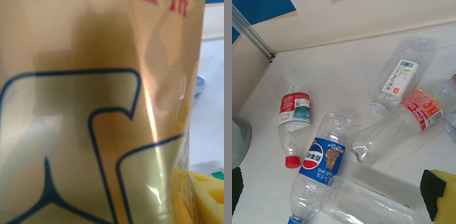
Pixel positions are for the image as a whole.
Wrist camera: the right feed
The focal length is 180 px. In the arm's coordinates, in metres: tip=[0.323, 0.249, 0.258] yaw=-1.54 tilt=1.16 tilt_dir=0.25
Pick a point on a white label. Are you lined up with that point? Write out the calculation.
White label: pixel (400, 77)
Going straight down, the gripper lands at: (404, 223)
Error right in the image ≈ 0.052 m (measured parallel to the ground, though from here the point appears left of the landing spot)
Error up in the image ≈ 0.237 m
Image right, in the arm's axes = (cos(yaw), sin(yaw)) = (cos(-1.54), sin(-1.54)) = (0.031, -1.000)
Image up, in the arm's axes = (-sin(yaw), cos(yaw)) = (1.000, 0.031)
Move = error right × image right + error up × image up = 0.052 × (0.031, -1.000) + 0.237 × (1.000, 0.031) = (0.239, -0.045) m
Goal = tip + move = (0.323, 0.249) + (0.239, -0.045) = (0.562, 0.204) m
Distance to move = √(0.239² + (-0.045)²) = 0.243 m
Lined up (within 0.02 m)? 0.243 ≥ 0.02, so no
